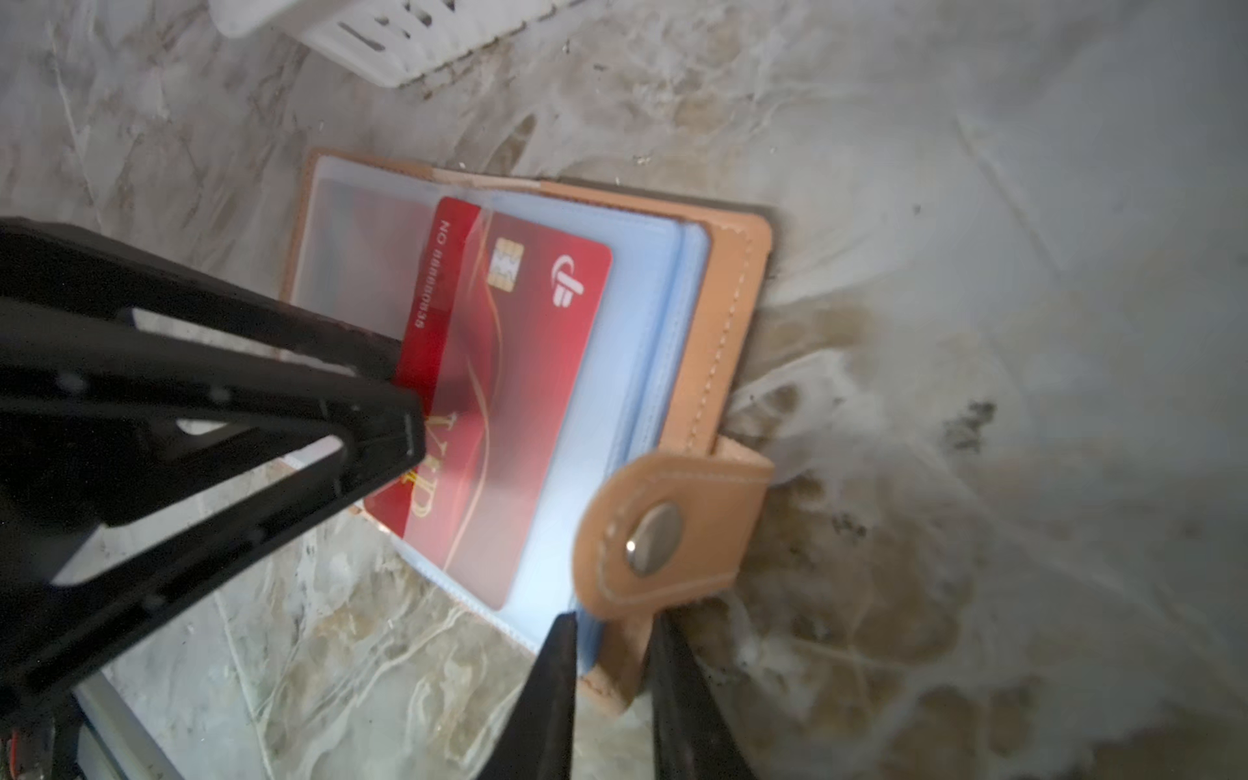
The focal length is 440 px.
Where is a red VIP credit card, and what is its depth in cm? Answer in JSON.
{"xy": [513, 280], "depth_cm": 10.3}
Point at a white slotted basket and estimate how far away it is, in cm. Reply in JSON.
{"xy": [387, 39], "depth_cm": 11.7}
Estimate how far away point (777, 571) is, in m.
0.09
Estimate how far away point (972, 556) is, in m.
0.07
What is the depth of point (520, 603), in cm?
10.2
